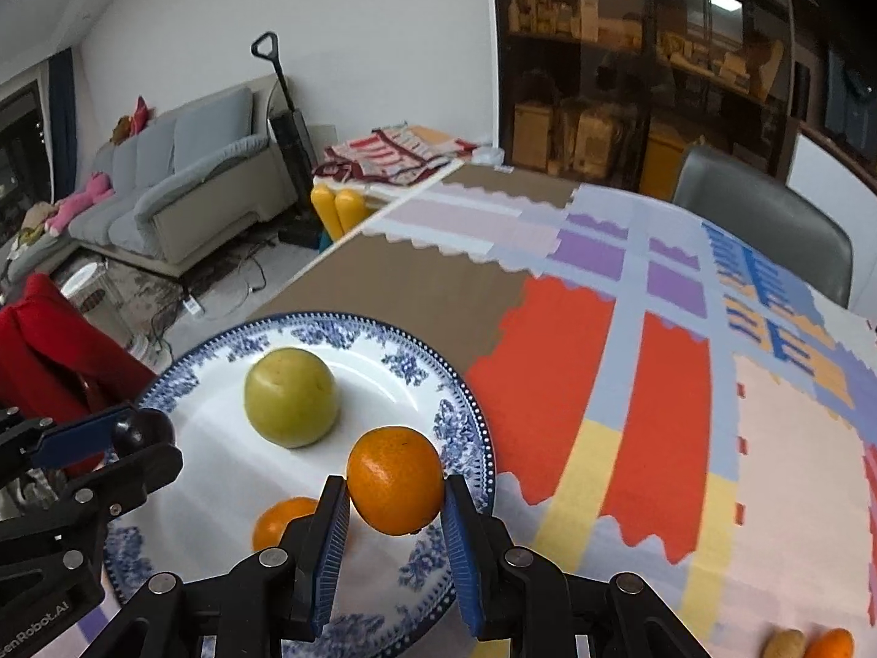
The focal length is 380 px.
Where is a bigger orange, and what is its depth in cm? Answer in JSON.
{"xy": [395, 479], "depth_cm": 10.3}
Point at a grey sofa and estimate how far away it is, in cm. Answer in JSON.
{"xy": [193, 165], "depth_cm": 126.5}
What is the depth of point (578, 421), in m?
0.187
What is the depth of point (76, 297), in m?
0.913
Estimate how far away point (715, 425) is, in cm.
17.0
